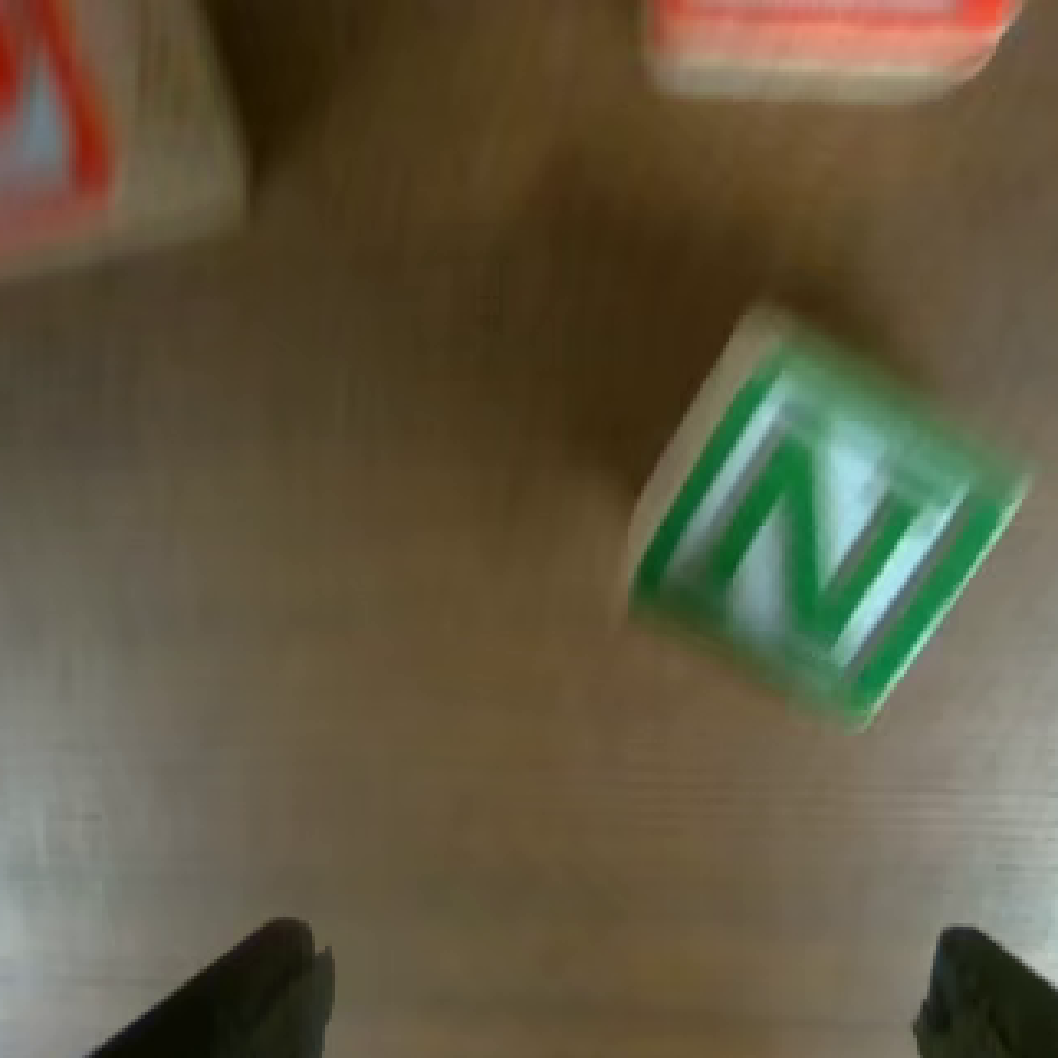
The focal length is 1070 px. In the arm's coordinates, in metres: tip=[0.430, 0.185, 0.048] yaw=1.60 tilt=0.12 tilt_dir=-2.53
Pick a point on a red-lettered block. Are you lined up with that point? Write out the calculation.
Red-lettered block: pixel (11, 126)
Where the gripper would land: (645, 707)
Error right in the picture ≈ -0.058 m
Error up in the picture ≈ 0.072 m
Picture right, in the arm's axes = (cos(yaw), sin(yaw)) = (cos(1.60), sin(1.60)) = (-0.029, 1.000)
Picture up, in the arm's axes = (-sin(yaw), cos(yaw)) = (-1.000, -0.029)
Move = error right × picture right + error up × picture up = -0.058 × (-0.029, 1.000) + 0.072 × (-1.000, -0.029) = (-0.070, -0.060) m
New position = tip + move = (0.430, 0.185) + (-0.070, -0.060) = (0.360, 0.125) m
Length of the move = √((-0.070)² + (-0.060)²) = 0.092 m
Lined up (within 0.02 m)? 0.092 ≥ 0.02, so no
